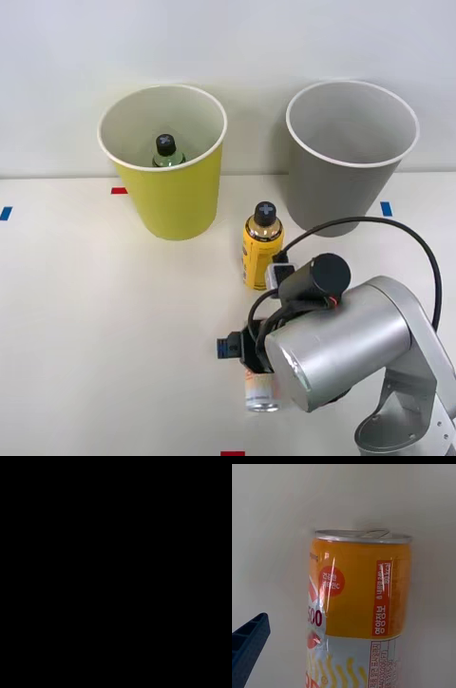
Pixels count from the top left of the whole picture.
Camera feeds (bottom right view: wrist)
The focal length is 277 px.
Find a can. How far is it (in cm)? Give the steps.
Pixel: (360, 643)
Endpoints: (307, 644), (395, 647)
Apparent span = sqrt((395 - 307)^2 + (647 - 644)^2) = 88 px
Real span: about 4.3 cm
Depth = focal length * real span / apparent span = 277 * 4.3 / 88 = 13.5 cm
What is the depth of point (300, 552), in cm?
17.6
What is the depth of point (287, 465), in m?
0.173
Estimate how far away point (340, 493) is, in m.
0.170
